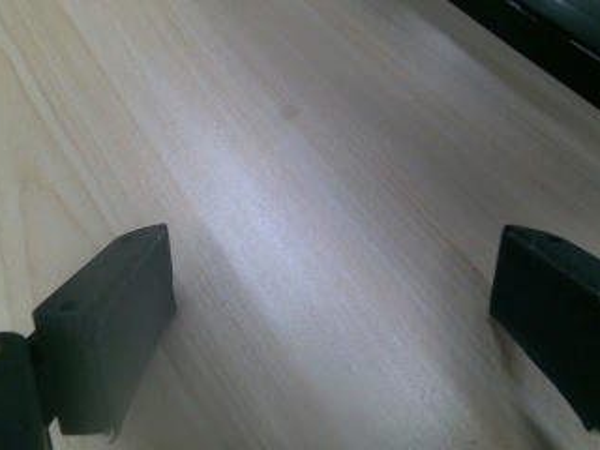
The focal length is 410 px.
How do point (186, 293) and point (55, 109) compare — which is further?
point (55, 109)

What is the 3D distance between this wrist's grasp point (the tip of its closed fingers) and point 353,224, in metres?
0.01

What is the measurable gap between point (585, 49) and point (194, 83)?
0.13 meters

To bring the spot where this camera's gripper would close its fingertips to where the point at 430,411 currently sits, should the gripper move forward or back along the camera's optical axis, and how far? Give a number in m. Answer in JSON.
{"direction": "back", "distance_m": 0.022}

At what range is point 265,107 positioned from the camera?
13.5cm

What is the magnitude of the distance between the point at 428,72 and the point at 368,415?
0.366 feet

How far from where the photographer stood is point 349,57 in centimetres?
14.5

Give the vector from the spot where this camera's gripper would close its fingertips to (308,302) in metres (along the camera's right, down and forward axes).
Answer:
(-0.006, 0.013, -0.010)

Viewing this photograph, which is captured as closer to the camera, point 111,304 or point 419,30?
point 111,304

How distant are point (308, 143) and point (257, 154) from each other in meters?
0.02

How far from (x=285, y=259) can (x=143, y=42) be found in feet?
0.34

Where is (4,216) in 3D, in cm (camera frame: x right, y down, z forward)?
(-8.5, -0.2, 11.6)

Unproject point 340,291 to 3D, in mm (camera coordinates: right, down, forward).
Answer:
(10, 17, 104)

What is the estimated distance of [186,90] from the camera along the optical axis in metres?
0.14

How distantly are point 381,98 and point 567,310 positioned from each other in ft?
0.30

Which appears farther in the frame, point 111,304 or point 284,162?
point 284,162

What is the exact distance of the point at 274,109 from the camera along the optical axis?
134 millimetres

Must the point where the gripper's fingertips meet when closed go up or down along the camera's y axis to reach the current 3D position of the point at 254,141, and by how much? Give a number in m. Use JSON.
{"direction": "up", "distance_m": 0.032}

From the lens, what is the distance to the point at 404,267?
107mm

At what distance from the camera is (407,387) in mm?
93

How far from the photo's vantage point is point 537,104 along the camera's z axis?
13.3 cm

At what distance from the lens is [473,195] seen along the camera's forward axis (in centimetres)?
11.7

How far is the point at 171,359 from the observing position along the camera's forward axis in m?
0.10

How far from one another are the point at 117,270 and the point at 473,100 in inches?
4.75

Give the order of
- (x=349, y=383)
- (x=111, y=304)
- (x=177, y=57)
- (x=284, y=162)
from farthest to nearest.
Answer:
(x=177, y=57) → (x=284, y=162) → (x=349, y=383) → (x=111, y=304)

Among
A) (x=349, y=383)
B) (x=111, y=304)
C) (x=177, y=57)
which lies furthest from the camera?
(x=177, y=57)

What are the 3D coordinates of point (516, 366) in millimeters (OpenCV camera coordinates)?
(50, 33, 94)
